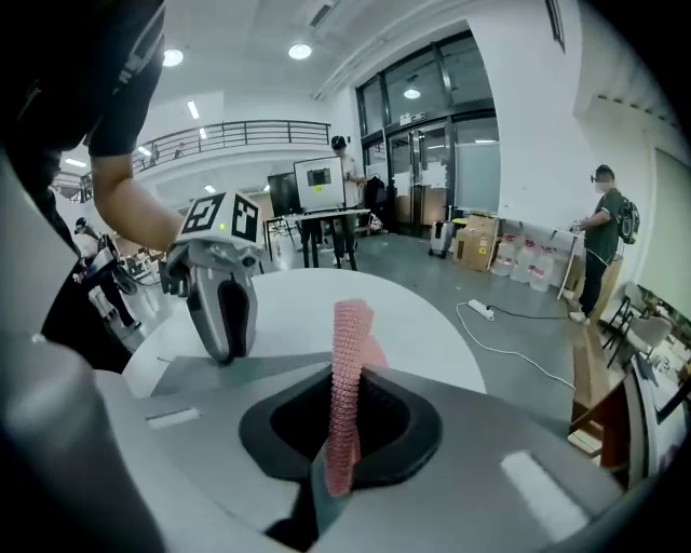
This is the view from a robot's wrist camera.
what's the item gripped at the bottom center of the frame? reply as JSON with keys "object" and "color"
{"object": "textured cloth", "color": "pink"}

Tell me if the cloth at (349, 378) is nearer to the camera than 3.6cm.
No.

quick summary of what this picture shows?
A fisheye gripper view of a pink item held over a round white table, with another hand-held gripper at left and several people in a large indoor space behind.

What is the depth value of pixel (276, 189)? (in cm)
Approx. 165cm.

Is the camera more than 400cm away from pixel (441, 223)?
No.

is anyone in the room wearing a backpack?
Yes, the person standing on the right has a backpack on.

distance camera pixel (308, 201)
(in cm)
Approx. 143cm.

